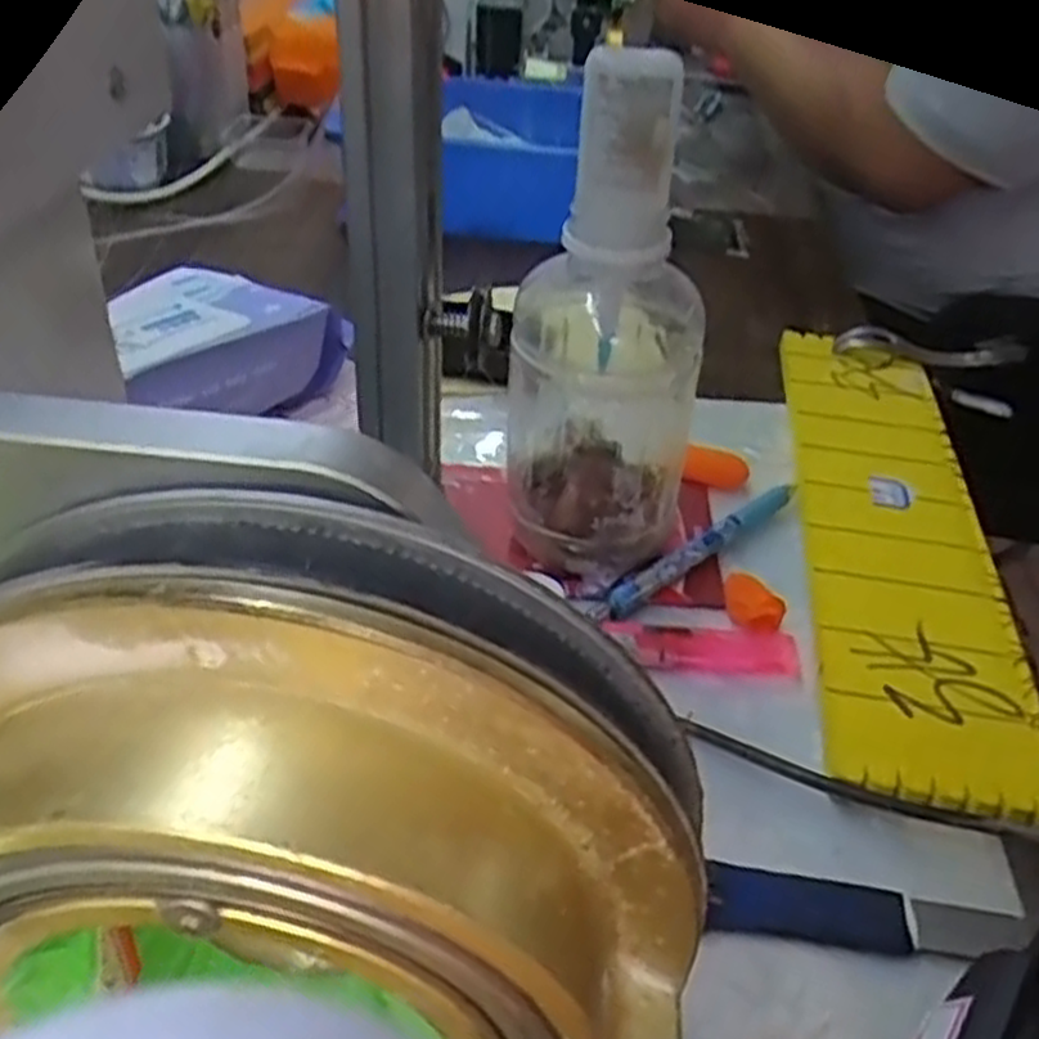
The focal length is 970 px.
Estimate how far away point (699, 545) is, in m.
0.44
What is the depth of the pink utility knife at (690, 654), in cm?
39.0
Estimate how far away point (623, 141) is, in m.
0.33
